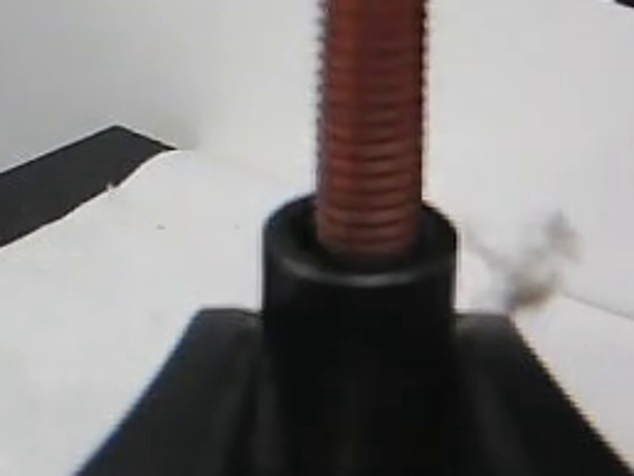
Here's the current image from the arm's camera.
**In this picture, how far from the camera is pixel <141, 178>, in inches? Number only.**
34.3

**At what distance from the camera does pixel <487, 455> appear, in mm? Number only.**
94

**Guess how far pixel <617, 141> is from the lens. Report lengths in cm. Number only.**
76.9

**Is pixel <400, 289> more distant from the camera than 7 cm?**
Yes.

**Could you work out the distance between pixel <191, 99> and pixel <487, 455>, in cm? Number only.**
84.5

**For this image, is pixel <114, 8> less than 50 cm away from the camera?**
No.

